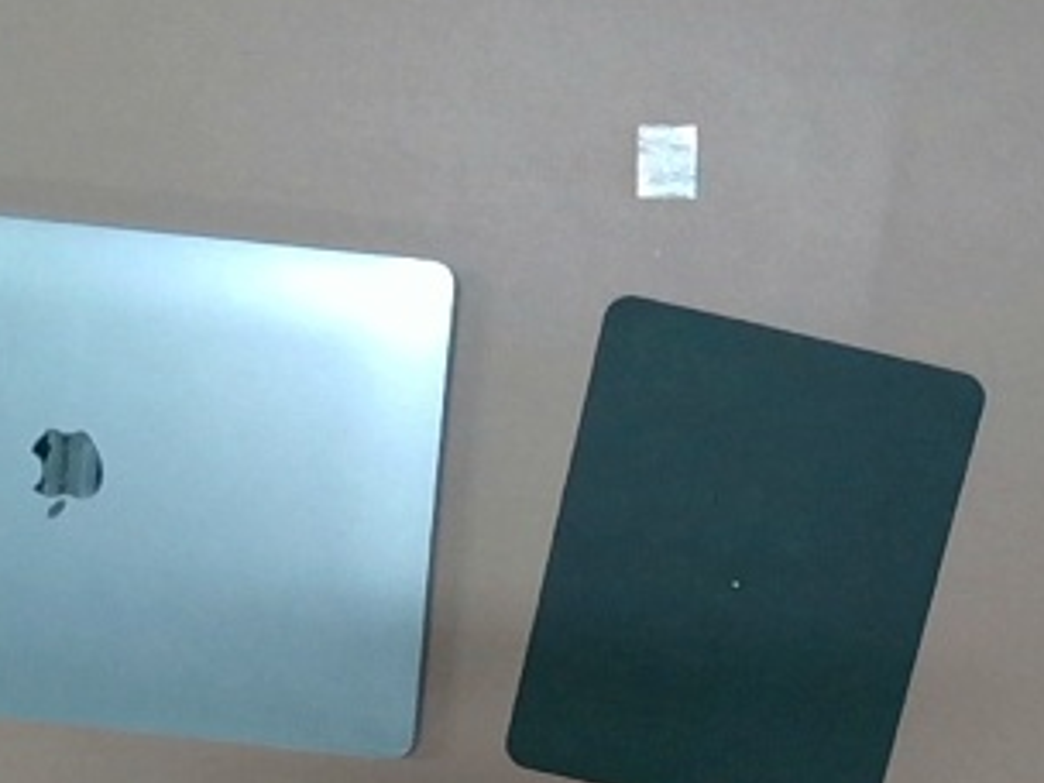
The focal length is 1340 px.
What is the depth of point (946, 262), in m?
0.549
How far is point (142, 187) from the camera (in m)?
0.547
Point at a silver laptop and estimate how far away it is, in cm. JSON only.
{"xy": [66, 475], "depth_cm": 54.7}
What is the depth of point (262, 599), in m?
0.553
